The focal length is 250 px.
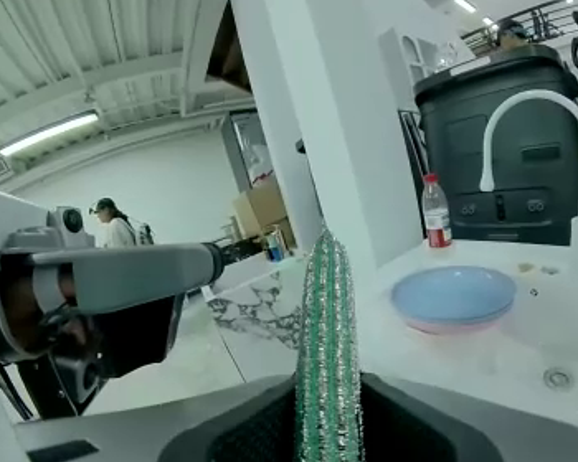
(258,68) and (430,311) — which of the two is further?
(258,68)

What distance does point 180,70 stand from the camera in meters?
2.44

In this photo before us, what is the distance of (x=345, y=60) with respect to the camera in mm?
627

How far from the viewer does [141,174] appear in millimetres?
3528

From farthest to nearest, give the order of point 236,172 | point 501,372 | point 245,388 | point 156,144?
1. point 156,144
2. point 236,172
3. point 501,372
4. point 245,388

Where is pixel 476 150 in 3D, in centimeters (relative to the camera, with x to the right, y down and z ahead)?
(60.8, -28.2, 67.0)

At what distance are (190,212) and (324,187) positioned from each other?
3.36 metres

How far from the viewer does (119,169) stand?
342.5 centimetres

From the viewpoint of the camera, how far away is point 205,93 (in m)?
3.19

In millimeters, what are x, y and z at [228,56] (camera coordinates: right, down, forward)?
(-705, -1896, 2478)

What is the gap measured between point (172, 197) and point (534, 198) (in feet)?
13.17

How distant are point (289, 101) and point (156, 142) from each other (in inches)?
113.84

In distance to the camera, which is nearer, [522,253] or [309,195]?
[522,253]

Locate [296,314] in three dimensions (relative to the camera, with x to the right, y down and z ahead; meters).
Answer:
(0.024, 0.319, 0.921)

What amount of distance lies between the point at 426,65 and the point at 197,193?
3367 millimetres

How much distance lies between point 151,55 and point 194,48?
571 mm

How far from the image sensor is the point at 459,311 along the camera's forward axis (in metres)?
0.39

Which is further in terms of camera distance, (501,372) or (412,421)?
(501,372)

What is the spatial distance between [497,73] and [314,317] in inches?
36.20

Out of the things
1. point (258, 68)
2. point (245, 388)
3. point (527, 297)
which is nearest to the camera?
point (245, 388)

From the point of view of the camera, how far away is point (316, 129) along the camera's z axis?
29.03 inches

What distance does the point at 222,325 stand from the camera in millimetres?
812

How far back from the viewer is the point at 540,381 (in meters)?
0.18
